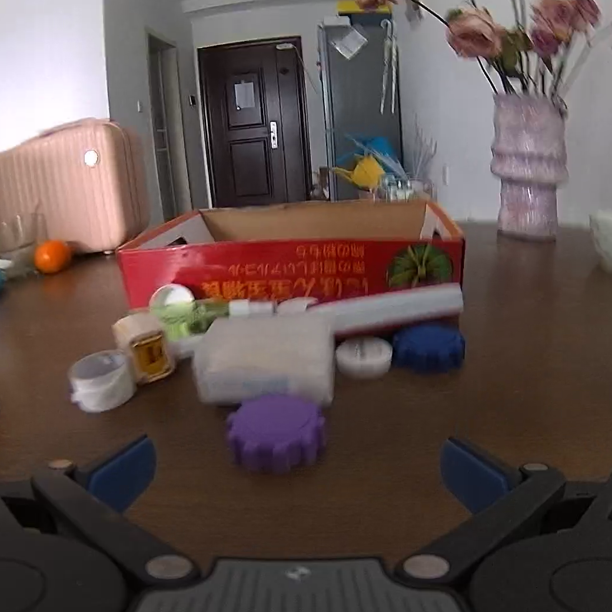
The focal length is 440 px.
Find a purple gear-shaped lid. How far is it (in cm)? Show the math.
Position in the image: (277, 431)
Opposite edges: (226, 433), (325, 433)
Size in the image = 325 - 226 = 99 px
Actual size ≈ 5.1 cm
Distance from the camera = focal length · actual size / size in the image = 440 · 5.1 / 99 = 22.7 cm
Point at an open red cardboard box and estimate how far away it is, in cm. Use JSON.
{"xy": [292, 258], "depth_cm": 37.4}
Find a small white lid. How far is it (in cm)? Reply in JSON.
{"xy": [362, 357], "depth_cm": 29.9}
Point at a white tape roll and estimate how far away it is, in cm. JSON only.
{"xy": [103, 381], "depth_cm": 26.6}
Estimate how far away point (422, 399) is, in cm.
26.2
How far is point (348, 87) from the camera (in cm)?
275.6
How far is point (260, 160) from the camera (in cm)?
459.4
